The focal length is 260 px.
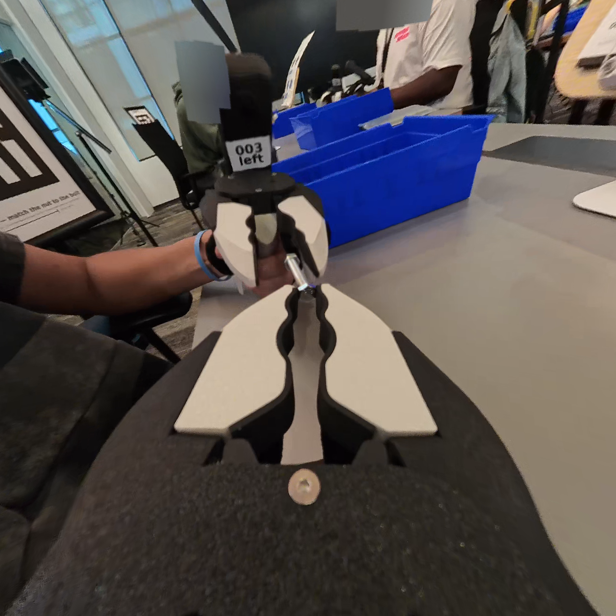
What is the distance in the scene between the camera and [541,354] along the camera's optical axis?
0.625 ft

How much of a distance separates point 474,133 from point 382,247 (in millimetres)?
179

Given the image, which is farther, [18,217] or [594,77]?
[18,217]

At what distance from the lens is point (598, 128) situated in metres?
0.46

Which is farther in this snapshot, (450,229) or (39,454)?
(450,229)

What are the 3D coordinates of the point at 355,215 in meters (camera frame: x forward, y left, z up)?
(0.367, -0.068, 0.131)

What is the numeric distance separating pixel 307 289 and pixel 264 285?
140 millimetres

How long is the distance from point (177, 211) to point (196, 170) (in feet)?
7.84

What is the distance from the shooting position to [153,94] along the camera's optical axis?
153.13 inches

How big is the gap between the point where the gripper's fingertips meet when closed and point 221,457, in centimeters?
9.6

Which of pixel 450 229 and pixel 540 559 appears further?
pixel 450 229

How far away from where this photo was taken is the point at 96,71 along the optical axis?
361.2cm

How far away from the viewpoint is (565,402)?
0.536 feet

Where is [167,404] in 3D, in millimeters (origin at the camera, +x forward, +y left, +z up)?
(69, 37, -26)

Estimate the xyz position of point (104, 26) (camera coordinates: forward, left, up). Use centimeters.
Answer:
(340.2, 267.6, 371.1)

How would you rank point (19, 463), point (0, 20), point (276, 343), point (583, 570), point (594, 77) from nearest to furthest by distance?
1. point (276, 343)
2. point (583, 570)
3. point (19, 463)
4. point (594, 77)
5. point (0, 20)

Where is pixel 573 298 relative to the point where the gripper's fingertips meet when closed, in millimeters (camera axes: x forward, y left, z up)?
(74, -224, -1)

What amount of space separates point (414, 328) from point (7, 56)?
13.576 ft

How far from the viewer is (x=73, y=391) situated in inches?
9.05

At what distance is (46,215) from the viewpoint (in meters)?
0.49

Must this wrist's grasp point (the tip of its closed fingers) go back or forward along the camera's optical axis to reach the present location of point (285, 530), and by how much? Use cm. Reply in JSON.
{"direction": "back", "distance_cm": 10.0}

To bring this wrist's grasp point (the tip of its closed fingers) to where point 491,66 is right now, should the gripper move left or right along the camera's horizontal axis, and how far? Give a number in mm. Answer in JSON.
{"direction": "right", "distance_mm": 735}

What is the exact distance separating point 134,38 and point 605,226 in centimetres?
554.4

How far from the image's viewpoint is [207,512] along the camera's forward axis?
0.150ft

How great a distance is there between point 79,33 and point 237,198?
555.4 centimetres

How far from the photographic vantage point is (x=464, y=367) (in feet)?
0.65

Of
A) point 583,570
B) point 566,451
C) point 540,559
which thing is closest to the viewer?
point 540,559
